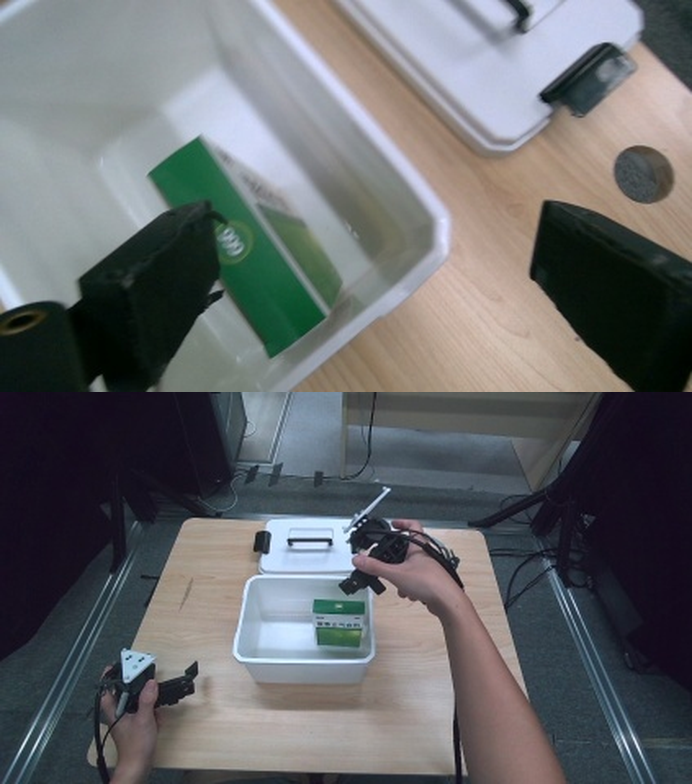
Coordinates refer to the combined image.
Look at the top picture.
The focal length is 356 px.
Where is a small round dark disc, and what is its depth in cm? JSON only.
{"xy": [644, 174], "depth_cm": 29.2}
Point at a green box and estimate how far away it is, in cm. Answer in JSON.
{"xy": [245, 252], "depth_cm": 14.1}
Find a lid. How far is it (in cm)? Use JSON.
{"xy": [490, 73], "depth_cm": 27.6}
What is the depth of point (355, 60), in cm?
30.9
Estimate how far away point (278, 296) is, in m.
0.139
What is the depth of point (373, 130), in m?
0.162
